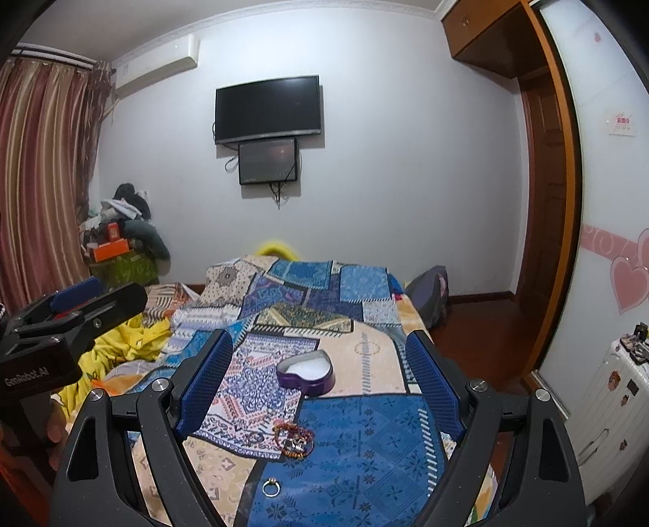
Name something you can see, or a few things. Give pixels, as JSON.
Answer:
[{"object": "silver ring", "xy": [271, 487]}, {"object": "white suitcase", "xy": [604, 409]}]

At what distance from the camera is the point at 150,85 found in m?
1.358

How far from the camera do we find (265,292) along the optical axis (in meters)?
0.859

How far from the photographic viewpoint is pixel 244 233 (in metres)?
1.748

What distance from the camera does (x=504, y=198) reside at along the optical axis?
1.573 m

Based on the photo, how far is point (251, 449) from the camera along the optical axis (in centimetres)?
26.2

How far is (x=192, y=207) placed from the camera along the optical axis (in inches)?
66.65

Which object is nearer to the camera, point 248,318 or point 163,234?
point 248,318

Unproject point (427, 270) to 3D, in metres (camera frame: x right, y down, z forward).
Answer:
(0.790, 0.020, 1.655)

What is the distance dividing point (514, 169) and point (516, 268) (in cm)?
87.4

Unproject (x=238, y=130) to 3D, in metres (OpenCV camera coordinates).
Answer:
(-0.519, -0.926, 1.446)

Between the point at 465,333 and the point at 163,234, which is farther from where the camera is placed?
the point at 163,234

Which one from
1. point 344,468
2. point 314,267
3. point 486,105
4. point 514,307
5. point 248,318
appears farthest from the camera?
point 514,307

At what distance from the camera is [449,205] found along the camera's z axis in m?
1.630

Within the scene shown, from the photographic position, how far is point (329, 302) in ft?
3.047

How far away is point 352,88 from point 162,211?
1.703m

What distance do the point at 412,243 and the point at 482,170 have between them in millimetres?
846

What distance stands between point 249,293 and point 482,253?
184.1 cm
